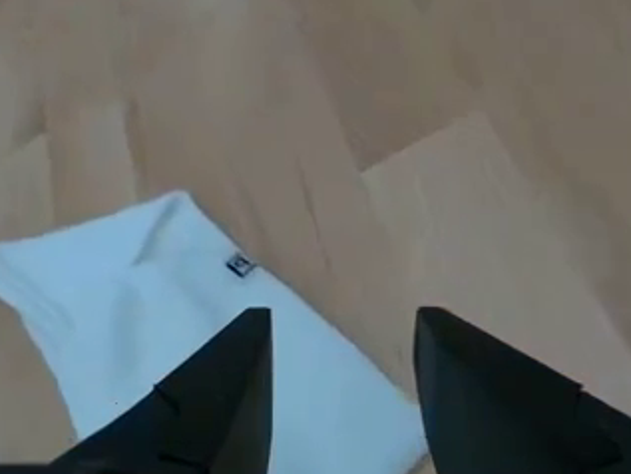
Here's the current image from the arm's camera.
The camera is separated from the point at (628, 28) by 201mm.
The camera sees the point at (436, 4) at a depth of 235mm.
The depth of the point at (335, 22) is 252mm.
